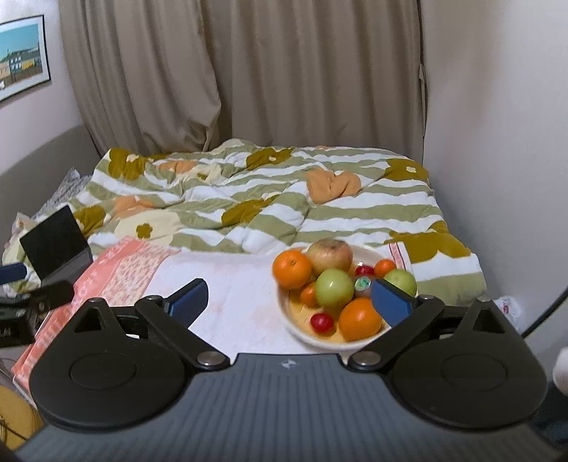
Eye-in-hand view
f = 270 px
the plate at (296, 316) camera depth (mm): 374
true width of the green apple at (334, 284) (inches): 2.1
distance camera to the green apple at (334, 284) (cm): 34.1
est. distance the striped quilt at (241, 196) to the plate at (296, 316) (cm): 72.1
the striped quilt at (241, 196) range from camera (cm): 102.9
